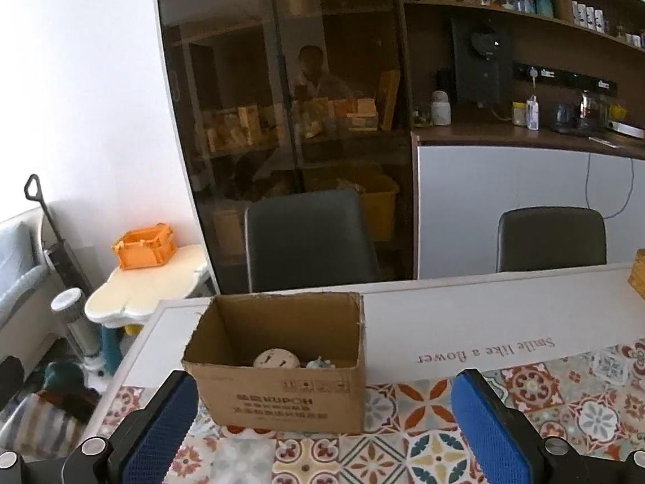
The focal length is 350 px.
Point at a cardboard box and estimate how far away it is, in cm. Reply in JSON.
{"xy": [280, 387], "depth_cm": 41.1}
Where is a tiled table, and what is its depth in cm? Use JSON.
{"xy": [376, 461], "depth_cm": 42.2}
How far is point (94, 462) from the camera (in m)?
0.062
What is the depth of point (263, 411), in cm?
45.0
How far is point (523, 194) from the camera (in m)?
1.076
